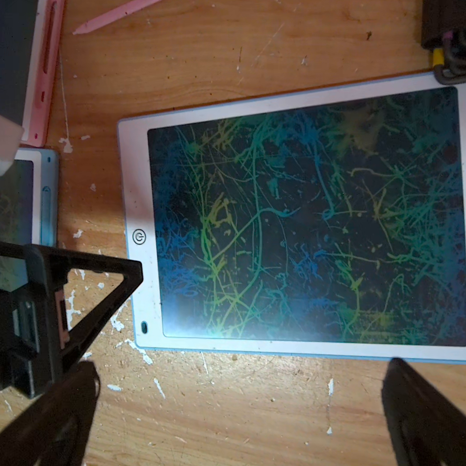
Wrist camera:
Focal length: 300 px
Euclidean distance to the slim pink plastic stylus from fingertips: 282 mm
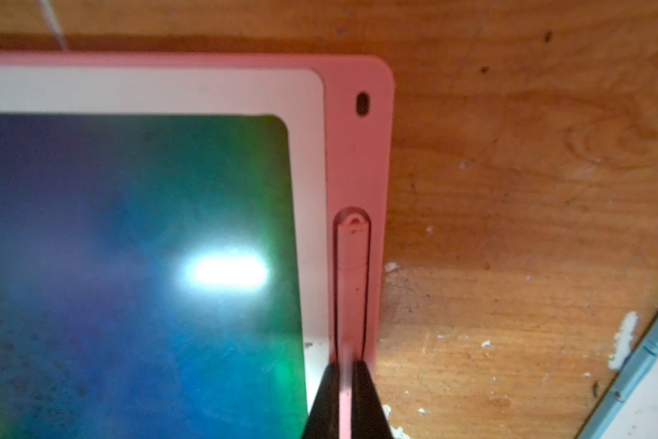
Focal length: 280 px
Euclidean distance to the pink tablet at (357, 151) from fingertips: 72 mm
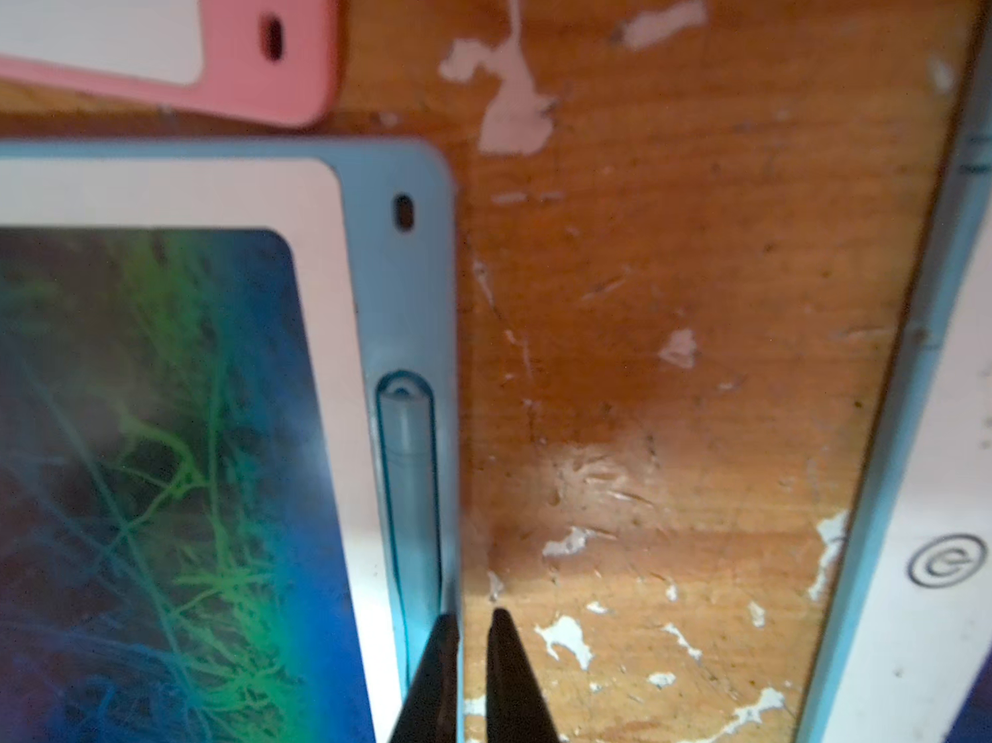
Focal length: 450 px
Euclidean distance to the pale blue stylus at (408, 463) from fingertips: 41 mm
